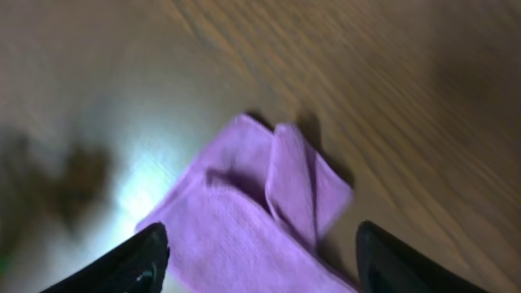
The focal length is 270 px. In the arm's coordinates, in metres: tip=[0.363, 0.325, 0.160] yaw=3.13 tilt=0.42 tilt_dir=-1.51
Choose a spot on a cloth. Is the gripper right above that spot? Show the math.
Cloth: at (256, 202)
Where the gripper would land: (264, 179)
Offset right in the picture ~ -0.008 m
Offset up in the picture ~ -0.023 m
Picture right, in the arm's axes = (cos(yaw), sin(yaw)) = (cos(3.13), sin(3.13)) = (-1.000, 0.012)
Picture up, in the arm's axes = (-sin(yaw), cos(yaw)) = (-0.012, -1.000)
Move = offset right * picture right + offset up * picture up = -0.008 * (-1.000, 0.012) + (-0.023) * (-0.012, -1.000) = (0.008, 0.023) m
Target = tip + move = (0.363, 0.325) + (0.008, 0.023) = (0.371, 0.348) m
Length of the move = sqrt(0.008**2 + 0.023**2) = 0.024 m
Lined up (within 0.02 m)? 0.024 >= 0.02, so no
